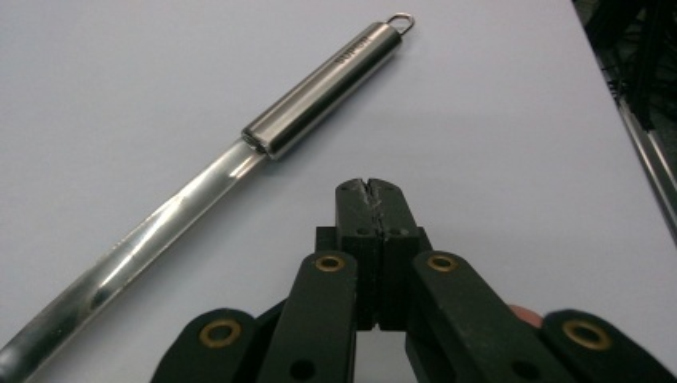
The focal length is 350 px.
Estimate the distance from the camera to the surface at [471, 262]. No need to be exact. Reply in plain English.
From the lens, the surface at [471, 262] is about 13 cm away.
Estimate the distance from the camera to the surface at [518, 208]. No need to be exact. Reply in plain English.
From the lens, the surface at [518, 208] is about 14 cm away.
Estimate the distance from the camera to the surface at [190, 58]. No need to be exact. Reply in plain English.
From the lens, the surface at [190, 58] is about 20 cm away.
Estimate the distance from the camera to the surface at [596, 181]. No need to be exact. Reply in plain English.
From the lens, the surface at [596, 181] is about 15 cm away.
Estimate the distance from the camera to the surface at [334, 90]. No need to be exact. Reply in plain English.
From the lens, the surface at [334, 90] is about 16 cm away.
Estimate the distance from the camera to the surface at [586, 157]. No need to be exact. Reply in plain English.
From the lens, the surface at [586, 157] is about 15 cm away.
